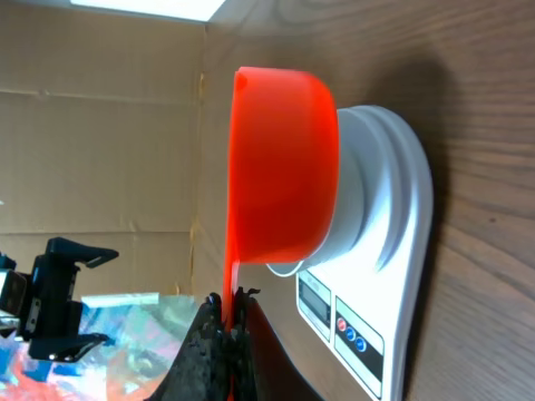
The gripper's remaining advance to be level with the scale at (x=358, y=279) is 16 cm.
To line up with the scale, the gripper must shift right.
